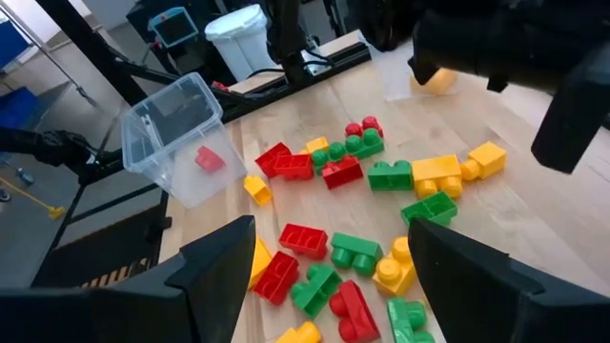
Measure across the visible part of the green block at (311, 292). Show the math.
True size ≈ 6.1 cm
Edge pixels: (299, 307), (332, 268)
Size in pixels = √((332 − 299)² + (307 − 268)²) = 51 px
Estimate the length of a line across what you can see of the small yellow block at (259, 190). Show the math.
True size ≈ 6.2 cm
Edge pixels: (247, 176), (268, 202)
Size in pixels = √((268 − 247)² + (202 − 176)²) = 33 px
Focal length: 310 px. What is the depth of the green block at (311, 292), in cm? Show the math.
Distance = focal length × true size / size in pixels = 310 × 6.1 / 51 = 37.1 cm
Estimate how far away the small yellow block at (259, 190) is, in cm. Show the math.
Distance = focal length × true size / size in pixels = 310 × 6.2 / 33 = 58.2 cm
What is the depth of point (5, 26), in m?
3.52
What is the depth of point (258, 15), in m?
2.19
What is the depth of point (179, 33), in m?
2.49
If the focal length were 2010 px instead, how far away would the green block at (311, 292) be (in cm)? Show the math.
Distance = focal length × true size / size in pixels = 2010 × 6.1 / 51 = 240.4 cm
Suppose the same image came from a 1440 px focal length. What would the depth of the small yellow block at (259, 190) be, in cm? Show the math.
Distance = focal length × true size / size in pixels = 1440 × 6.2 / 33 = 270.5 cm
